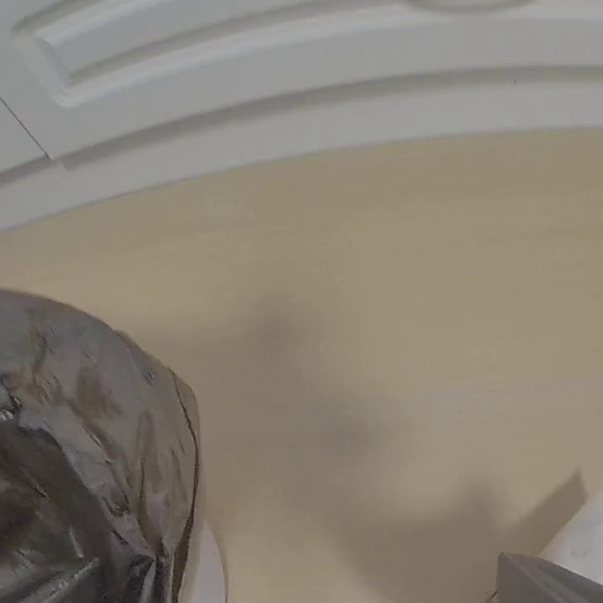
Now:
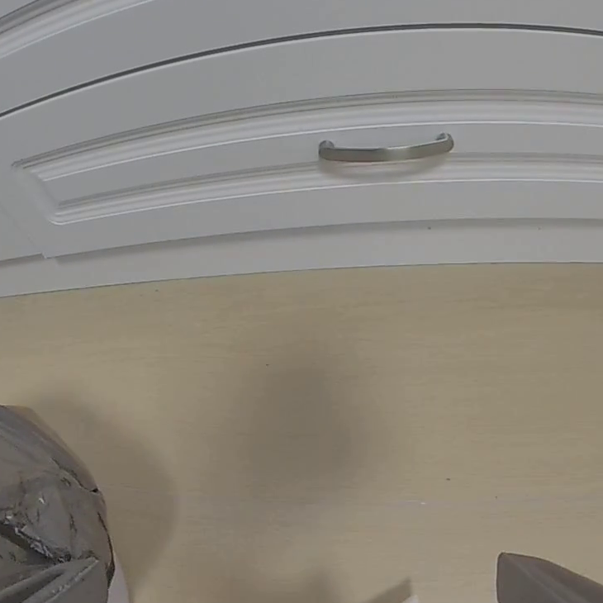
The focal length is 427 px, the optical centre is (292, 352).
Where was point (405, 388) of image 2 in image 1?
[521, 253]
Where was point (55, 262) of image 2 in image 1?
[63, 169]
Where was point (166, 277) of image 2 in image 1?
[201, 171]
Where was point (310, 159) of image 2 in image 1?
out of view
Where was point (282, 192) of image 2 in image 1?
[355, 30]
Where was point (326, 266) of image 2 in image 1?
[395, 135]
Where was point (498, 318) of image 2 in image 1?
[597, 177]
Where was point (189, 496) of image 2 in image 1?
[281, 411]
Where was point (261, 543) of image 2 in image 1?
[388, 454]
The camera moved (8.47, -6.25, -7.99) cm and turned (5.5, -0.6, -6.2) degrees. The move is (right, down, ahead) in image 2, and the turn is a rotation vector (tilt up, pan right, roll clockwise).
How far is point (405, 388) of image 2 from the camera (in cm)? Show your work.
Same point in image 1: (521, 253)
Lens distortion: too large to triangulate
Depth by eye ≈ 39.6 cm
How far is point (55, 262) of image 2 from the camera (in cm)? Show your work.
Same point in image 1: (63, 169)
Lens distortion: too large to triangulate
Depth by eye ≈ 49.3 cm
